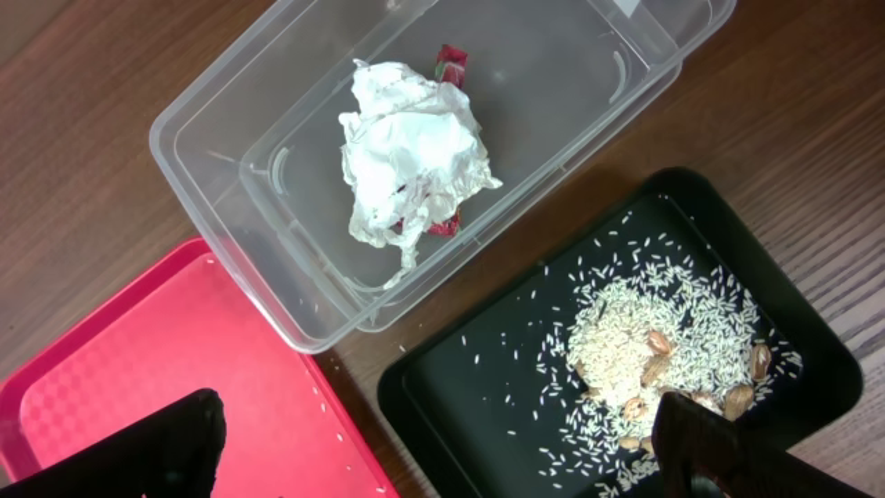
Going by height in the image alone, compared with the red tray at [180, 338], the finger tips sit lower.
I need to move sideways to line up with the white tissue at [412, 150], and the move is 2 centimetres to the left.
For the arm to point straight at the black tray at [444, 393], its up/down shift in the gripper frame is 18 centimetres down.
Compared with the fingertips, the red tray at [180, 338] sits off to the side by 23 centimetres to the left.
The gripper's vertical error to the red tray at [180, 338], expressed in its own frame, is 16 centimetres down.
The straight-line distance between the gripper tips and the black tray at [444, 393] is 27 centimetres.
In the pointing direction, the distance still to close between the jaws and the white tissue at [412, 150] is 24 centimetres.
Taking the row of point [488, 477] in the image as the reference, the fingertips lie above it.
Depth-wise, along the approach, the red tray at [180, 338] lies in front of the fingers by 25 centimetres.
